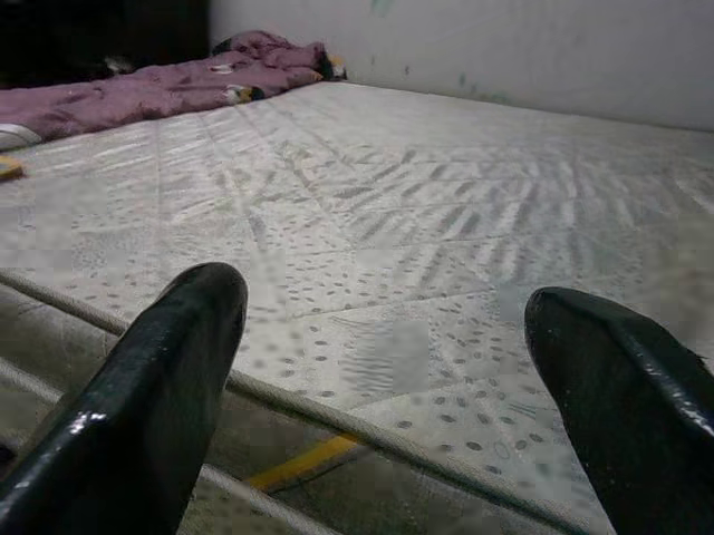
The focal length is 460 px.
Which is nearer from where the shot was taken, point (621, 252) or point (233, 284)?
point (233, 284)

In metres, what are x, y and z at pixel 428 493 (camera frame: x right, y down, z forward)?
(0.040, 0.129, 0.253)

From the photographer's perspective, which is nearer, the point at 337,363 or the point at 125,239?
the point at 337,363

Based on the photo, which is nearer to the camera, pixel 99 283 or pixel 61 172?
pixel 99 283

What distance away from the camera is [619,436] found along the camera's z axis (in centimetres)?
6.9

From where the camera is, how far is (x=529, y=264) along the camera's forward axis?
47.4 centimetres

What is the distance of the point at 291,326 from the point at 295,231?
0.563ft

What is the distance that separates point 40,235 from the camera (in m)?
0.464

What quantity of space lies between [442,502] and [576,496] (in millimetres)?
72

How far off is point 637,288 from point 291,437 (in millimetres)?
377

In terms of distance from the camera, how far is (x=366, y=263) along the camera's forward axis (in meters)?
0.449

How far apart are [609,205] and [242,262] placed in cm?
54.2

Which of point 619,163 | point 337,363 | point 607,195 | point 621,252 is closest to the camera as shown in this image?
point 337,363

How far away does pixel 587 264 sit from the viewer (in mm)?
488

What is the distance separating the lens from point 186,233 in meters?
0.486

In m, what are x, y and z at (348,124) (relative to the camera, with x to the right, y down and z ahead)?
(-0.020, -0.310, 1.000)

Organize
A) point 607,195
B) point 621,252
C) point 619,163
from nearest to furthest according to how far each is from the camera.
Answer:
point 621,252
point 607,195
point 619,163

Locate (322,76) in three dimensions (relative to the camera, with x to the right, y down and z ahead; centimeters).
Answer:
(-11.7, -63.3, 151.8)

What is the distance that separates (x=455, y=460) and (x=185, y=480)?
218mm

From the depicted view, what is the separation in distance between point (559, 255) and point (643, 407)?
474 mm

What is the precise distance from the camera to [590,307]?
0.270 ft

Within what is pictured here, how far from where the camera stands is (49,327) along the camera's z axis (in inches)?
14.04

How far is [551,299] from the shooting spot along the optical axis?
0.094 meters
